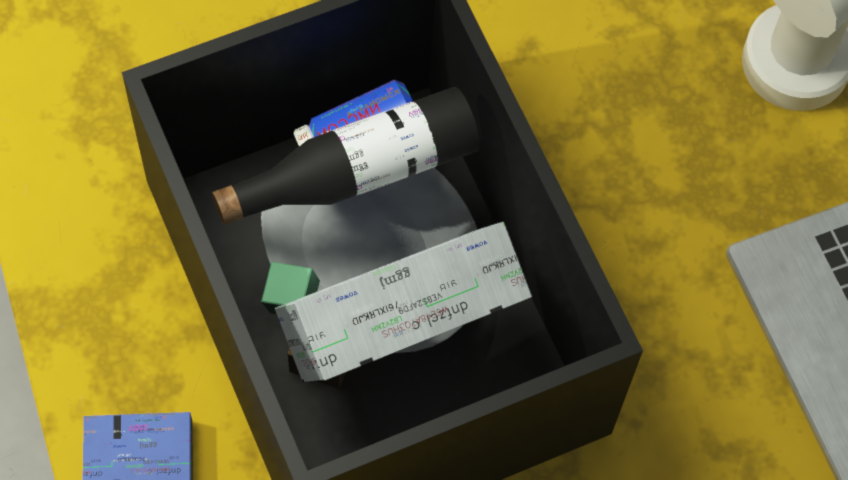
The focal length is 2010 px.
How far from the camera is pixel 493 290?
5.555ft

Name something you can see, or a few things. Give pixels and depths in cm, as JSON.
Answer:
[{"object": "bottle", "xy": [359, 157], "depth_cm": 170.6}]

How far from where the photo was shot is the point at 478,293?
1.689 metres

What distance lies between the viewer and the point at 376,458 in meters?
1.578

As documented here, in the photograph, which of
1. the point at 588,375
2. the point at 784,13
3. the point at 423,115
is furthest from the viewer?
the point at 784,13

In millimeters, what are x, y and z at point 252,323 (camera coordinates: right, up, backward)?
(-158, -77, -1852)

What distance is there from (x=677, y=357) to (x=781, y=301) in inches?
4.39

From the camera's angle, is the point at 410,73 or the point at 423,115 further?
the point at 410,73

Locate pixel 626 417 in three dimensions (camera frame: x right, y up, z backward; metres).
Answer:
(0.185, -0.162, -1.829)

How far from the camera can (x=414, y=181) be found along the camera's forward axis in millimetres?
1890

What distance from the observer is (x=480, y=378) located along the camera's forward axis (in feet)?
6.027

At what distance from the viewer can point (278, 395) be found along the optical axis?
5.986 feet

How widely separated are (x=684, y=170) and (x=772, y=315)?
0.557 feet

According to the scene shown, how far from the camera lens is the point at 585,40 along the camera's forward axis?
1.983m

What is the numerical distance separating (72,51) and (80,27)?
0.090 ft

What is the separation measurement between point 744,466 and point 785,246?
0.218 meters

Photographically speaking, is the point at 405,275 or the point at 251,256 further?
the point at 251,256

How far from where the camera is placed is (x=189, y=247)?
1707 mm
